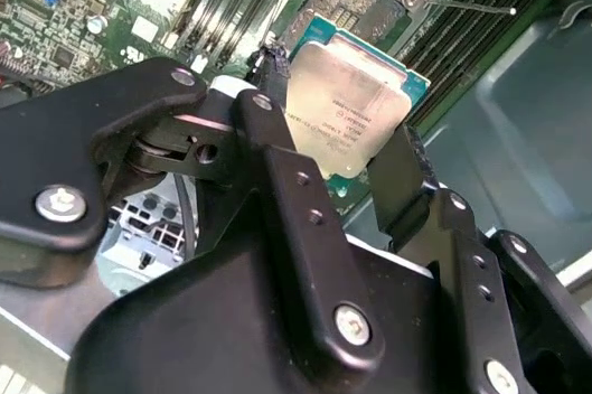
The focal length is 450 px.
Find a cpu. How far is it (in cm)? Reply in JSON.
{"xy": [346, 103], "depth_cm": 15.0}
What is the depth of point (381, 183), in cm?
15.2
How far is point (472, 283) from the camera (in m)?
0.088
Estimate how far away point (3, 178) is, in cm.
6.2
